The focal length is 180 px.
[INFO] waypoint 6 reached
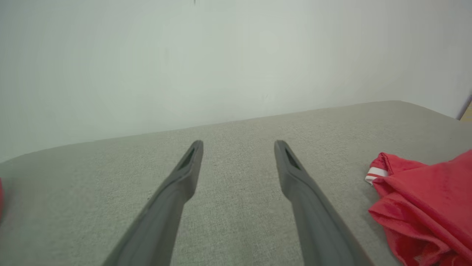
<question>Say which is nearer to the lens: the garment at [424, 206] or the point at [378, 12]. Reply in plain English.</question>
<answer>The garment at [424, 206] is closer to the camera.</answer>
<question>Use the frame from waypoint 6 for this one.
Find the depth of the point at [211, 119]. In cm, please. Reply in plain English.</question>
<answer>It's about 54.7 centimetres away.</answer>
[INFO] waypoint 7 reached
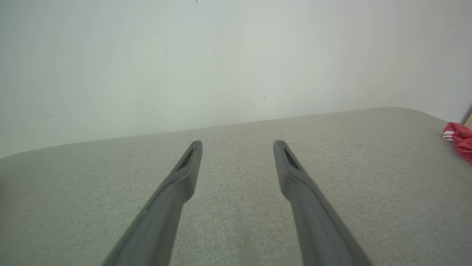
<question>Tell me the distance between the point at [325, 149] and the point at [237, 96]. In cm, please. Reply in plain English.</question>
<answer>The distance is about 30.1 centimetres.</answer>
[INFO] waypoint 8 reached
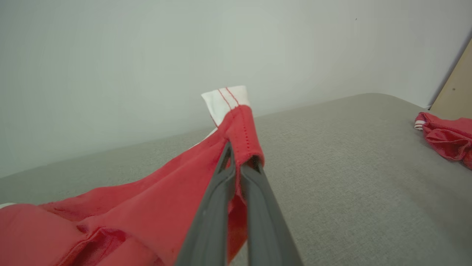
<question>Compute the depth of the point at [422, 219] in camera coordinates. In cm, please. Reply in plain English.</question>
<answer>About 20.5 centimetres from the camera.</answer>
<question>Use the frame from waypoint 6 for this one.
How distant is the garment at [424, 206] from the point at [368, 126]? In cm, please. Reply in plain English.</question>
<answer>That's roughly 23.9 centimetres.</answer>
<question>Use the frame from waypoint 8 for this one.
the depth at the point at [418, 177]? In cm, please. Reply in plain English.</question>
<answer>About 25.9 centimetres.</answer>
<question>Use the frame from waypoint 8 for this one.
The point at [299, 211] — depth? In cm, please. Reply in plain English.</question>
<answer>The point at [299, 211] sits about 21.5 centimetres away.</answer>
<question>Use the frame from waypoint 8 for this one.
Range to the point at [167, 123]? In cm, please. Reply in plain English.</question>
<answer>Somewhere near 50.8 centimetres.</answer>
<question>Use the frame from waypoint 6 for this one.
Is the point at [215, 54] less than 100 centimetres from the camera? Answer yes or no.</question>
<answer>Yes.</answer>
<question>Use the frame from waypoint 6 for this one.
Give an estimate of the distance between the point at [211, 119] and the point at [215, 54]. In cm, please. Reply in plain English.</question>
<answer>18.3 centimetres or so.</answer>
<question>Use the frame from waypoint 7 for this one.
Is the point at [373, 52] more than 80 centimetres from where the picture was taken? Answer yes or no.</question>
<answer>No.</answer>
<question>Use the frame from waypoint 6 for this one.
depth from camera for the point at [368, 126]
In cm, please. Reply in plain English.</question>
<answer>Estimated at 35.5 centimetres.</answer>
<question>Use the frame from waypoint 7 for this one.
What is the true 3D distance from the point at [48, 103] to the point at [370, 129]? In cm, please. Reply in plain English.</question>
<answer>I'd say 71.8 centimetres.</answer>
